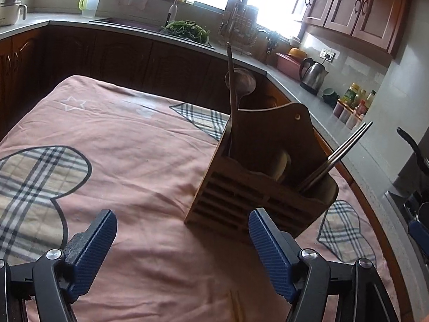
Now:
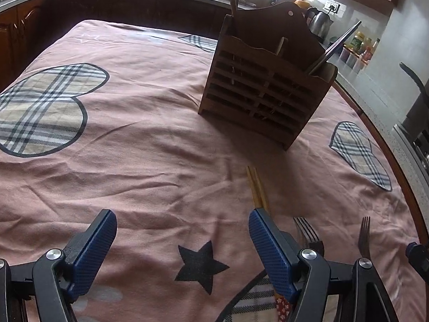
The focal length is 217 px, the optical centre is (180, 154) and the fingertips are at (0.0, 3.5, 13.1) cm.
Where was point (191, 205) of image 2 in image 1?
out of view
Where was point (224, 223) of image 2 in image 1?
out of view
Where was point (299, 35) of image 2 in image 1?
[301, 139]
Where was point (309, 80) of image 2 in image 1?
[306, 204]
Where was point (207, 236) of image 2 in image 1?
out of view
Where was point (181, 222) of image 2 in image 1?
out of view
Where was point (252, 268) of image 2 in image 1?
out of view
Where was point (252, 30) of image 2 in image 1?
[250, 142]
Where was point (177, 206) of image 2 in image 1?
out of view
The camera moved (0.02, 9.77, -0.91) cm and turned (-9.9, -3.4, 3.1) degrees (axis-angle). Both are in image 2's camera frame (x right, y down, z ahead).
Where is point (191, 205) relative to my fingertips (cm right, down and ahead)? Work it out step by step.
Same point in image 1: out of view, so can't triangulate
Depth ≈ 19.4 cm
Right of the camera = (x − centre x) × depth / focal length = (191 − 180) × 19.4 / 217 = 1.0 cm
Down from the camera = (y − centre y) × depth / focal length = (205 − 154) × 19.4 / 217 = 4.6 cm
From the fingertips = (right, down, depth) − fingertips = (1.0, 4.6, 19.4) − (0.0, 3.5, 13.1) = (1.0, 1.1, 6.3) cm
Would closing now pinch that exact spot? no
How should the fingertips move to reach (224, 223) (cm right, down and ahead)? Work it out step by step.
Same point in image 1: out of view, so can't triangulate
Depth ≈ 18.8 cm
Right of the camera ≈ 4.0 cm
Down from the camera ≈ 6.4 cm
From the fingertips = (right, down, depth) − fingertips = (4.0, 6.4, 18.8) − (0.0, 3.5, 13.1) = (4.0, 2.9, 5.7) cm
Would closing now pinch that exact spot? no
